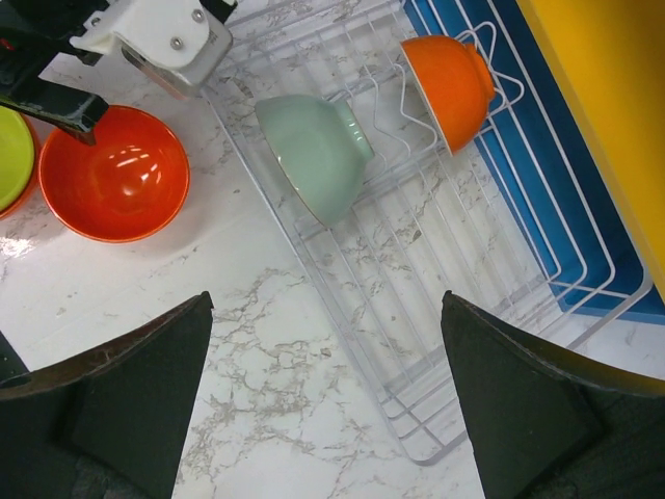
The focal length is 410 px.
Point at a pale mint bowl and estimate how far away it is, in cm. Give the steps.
Pixel: (317, 140)
Opposite edges: (292, 96), (352, 203)
Size in the image = √((352 − 292)² + (203 − 96)²) = 123 px
Physical size ≈ 9.5 cm
Depth = focal length × physical size ÷ size in the image = 410 × 9.5 ÷ 123 = 31.7 cm
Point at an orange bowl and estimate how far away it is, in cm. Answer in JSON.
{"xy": [116, 189], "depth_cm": 35.3}
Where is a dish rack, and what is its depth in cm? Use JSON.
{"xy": [437, 222], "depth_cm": 46.1}
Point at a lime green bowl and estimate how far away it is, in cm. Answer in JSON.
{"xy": [17, 148], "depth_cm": 30.5}
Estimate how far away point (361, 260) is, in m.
0.435
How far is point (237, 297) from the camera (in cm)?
40.0
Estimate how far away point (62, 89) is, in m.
0.228
